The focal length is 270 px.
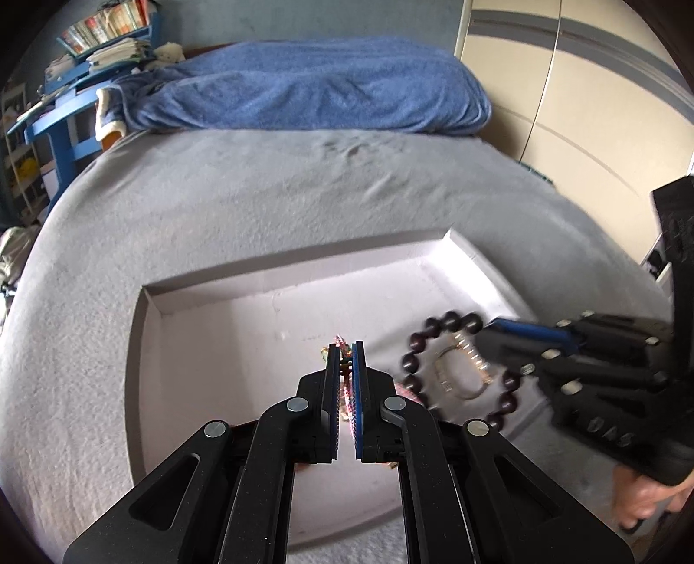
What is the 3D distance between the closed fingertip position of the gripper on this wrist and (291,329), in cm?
8.0

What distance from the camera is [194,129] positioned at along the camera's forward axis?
60.6 cm

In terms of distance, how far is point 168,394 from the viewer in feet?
0.472

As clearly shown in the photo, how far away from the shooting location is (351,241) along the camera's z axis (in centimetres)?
22.4

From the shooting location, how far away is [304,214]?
1.046 feet

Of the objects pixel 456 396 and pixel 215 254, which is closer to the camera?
pixel 456 396

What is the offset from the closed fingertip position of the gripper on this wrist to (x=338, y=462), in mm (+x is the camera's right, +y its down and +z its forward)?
(-5, 70, 4)

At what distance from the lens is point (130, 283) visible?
0.674ft

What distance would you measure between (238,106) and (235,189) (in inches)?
19.92

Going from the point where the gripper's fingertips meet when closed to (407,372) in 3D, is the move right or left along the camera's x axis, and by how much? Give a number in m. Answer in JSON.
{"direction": "right", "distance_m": 0.042}

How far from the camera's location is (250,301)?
0.690 ft

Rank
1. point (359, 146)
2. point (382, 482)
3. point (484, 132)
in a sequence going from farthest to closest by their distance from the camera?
point (484, 132), point (359, 146), point (382, 482)

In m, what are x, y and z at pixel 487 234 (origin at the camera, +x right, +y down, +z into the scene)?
(0.204, -0.077, 0.346)

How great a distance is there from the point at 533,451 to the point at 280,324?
0.225 metres

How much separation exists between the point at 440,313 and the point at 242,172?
0.374 metres

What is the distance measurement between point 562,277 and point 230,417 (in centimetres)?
42.9

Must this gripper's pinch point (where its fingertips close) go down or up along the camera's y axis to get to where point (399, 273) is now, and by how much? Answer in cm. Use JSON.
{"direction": "up", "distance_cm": 4.7}

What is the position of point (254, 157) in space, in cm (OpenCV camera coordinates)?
(-17.5, -24.4, 44.2)

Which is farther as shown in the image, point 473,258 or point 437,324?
point 473,258

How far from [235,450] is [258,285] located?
0.161 meters

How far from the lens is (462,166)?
56.2cm

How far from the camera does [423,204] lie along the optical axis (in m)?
0.382

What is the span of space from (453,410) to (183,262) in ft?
0.910

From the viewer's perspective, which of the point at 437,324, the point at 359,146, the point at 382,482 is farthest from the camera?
the point at 359,146

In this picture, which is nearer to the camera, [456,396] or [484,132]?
[456,396]

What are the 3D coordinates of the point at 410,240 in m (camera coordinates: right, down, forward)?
(0.061, -0.045, 0.250)

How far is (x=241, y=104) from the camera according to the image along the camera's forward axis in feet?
2.027
